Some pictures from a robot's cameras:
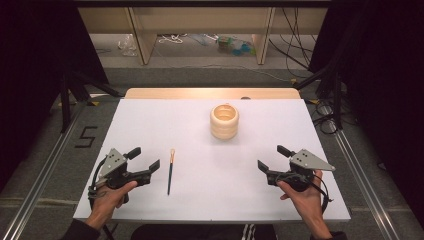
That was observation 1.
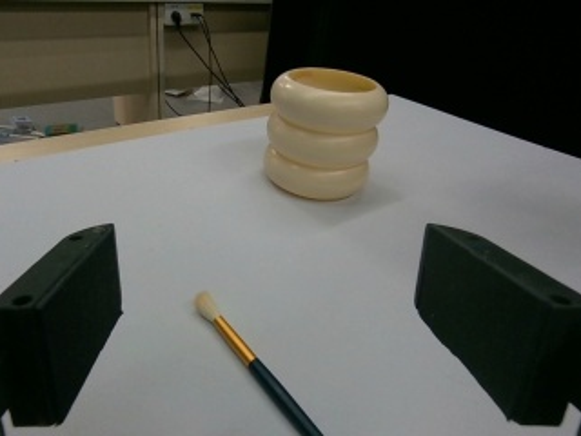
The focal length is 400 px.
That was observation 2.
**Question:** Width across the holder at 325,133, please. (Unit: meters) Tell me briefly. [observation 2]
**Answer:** The holder at 325,133: about 0.098m.

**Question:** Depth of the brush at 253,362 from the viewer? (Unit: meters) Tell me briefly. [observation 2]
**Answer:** Maybe 0.210m.

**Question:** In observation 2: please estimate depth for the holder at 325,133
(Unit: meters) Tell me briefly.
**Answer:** It's roughly 0.328m from the lens.

